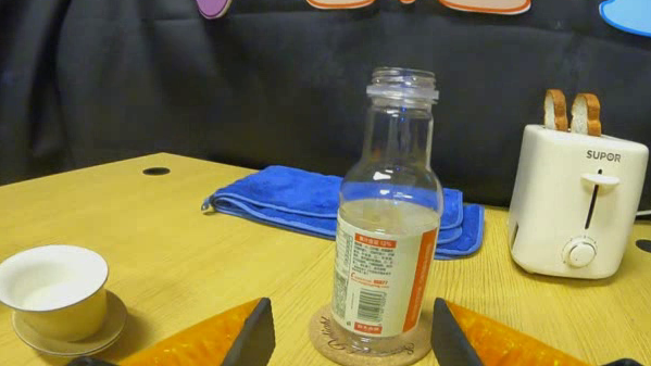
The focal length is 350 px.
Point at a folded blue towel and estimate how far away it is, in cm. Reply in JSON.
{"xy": [309, 197], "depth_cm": 47.7}
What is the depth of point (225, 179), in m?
0.602
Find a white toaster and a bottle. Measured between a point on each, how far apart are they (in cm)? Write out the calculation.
White toaster: pixel (580, 197), depth ≈ 27.6 cm
Bottle: pixel (385, 235), depth ≈ 17.1 cm
Gap across the image ≈ 19.1 cm
Depth gap = 27.6 - 17.1 = 10.5 cm
Total distance = √(gap across the image² + depth gap²) = √(19.1² + 10.5²) = 21.8 cm
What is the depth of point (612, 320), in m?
0.213
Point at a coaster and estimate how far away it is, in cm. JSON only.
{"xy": [328, 340], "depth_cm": 20.3}
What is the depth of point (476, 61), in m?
0.493
